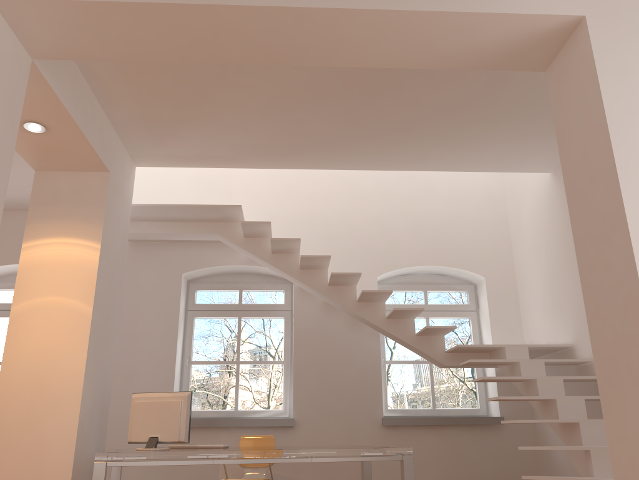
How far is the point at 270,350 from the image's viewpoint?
8305 millimetres

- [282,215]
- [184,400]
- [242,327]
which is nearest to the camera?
[184,400]

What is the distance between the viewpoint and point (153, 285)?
6.41 m

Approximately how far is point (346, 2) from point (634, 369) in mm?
2314

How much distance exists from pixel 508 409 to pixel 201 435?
11.1ft

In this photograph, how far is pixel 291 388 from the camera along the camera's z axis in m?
6.45

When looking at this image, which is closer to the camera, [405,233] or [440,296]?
[405,233]

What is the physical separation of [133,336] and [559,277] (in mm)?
4603

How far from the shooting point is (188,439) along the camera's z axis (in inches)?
162

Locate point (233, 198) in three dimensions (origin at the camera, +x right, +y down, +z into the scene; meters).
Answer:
(-1.06, -0.51, 6.81)

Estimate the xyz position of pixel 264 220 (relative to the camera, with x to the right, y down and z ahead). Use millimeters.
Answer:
(-673, -239, 6739)

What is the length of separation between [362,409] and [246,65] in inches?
153

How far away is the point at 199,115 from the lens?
4664 millimetres

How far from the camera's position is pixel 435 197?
22.8ft

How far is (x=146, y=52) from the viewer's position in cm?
327

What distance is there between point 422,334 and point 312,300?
4.67ft

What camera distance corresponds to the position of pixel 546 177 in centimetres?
589

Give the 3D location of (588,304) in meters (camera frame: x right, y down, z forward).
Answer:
(1.44, 0.34, 2.95)

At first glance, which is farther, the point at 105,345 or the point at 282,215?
the point at 282,215

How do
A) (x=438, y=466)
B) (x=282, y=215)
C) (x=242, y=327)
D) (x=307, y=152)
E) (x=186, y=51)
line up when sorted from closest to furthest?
(x=186, y=51)
(x=307, y=152)
(x=438, y=466)
(x=282, y=215)
(x=242, y=327)

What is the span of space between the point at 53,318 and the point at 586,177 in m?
3.90

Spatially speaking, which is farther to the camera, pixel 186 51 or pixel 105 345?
pixel 105 345

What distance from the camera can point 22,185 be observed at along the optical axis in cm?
594
